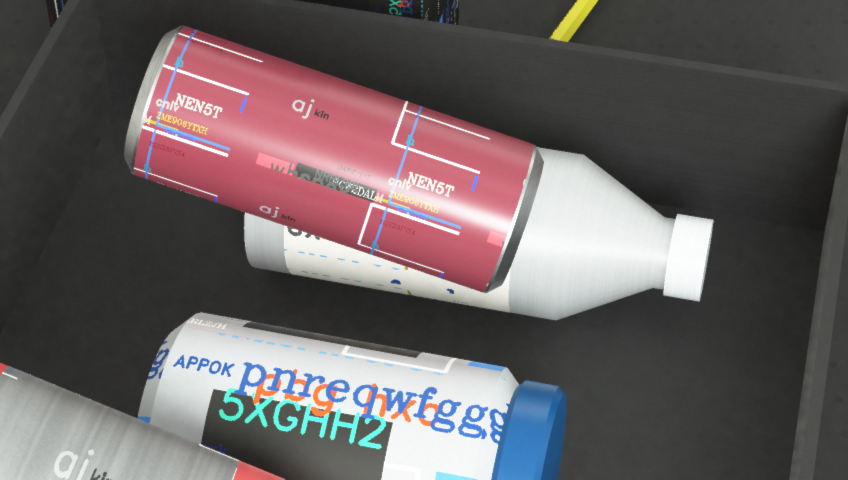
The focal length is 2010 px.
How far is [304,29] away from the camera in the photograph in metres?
0.771

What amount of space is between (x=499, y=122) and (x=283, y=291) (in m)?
0.107

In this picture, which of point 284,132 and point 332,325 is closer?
point 284,132

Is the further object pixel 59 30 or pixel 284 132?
pixel 59 30

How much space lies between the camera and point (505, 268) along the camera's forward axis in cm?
66.5

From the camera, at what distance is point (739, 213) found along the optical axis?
2.573ft

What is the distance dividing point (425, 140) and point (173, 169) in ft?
0.275

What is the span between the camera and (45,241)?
77.5cm

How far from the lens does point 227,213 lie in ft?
2.587

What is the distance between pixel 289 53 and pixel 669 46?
178mm

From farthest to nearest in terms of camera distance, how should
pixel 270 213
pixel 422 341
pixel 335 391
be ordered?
pixel 422 341
pixel 270 213
pixel 335 391

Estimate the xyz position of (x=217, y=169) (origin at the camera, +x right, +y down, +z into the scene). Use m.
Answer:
(-0.068, -0.023, 0.659)

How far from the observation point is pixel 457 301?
735 mm

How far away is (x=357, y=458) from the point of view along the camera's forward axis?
0.620m

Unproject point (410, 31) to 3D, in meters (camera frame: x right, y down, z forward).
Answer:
(-0.005, -0.079, 0.759)

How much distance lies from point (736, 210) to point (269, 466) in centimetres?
24.7

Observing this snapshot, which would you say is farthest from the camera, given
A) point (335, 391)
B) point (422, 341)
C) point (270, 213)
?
point (422, 341)

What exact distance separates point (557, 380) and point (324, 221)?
0.118 metres

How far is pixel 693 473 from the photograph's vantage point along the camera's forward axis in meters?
0.698

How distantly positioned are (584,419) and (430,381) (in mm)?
102

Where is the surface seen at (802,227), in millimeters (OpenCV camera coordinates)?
(147, -5, 782)

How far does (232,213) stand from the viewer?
2.587ft

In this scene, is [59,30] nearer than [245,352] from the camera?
No
